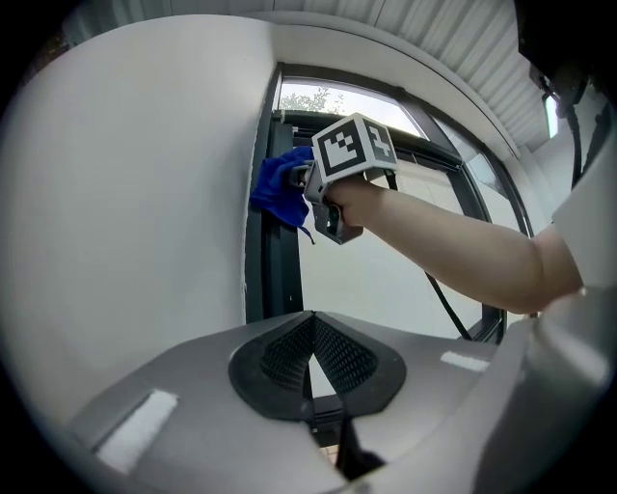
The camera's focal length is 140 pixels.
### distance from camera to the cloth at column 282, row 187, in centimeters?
24 cm

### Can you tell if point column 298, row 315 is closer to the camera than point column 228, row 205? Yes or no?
yes

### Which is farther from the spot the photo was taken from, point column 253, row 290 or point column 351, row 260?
point column 351, row 260

